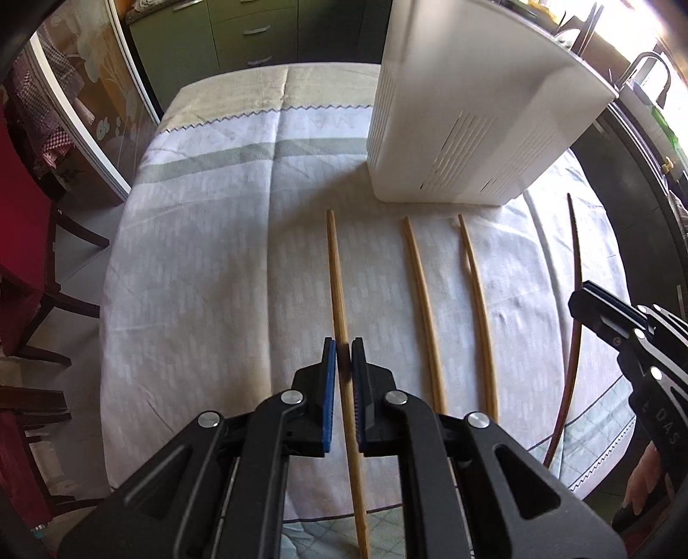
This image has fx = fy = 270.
Input: The white patterned tablecloth at (207,267) vs the white slotted utensil holder at (469,125): is the first one farther from the camera?
Output: yes
Input: The spot at (204,407) vs the spot at (340,226): is the first one farther from the camera?
Output: no
Input: The spot at (324,460) vs the spot at (419,331): is the first one farther from the camera?
Output: no
Input: The spot at (222,317) vs the spot at (400,98): is the first one farther from the camera?
Output: yes
Input: What distance is there between the pale wooden chopstick at (336,275) and the white slotted utensil holder at (469,125)? In inches, please.
Output: 4.6 inches
Input: Tell me the distance from the viewpoint to the pale wooden chopstick at (336,275). In inches, please.
Output: 6.0 inches
Input: Estimate the distance that separates the white patterned tablecloth at (207,267) and the spot at (340,226). In inches, please.
Output: 3.9 inches
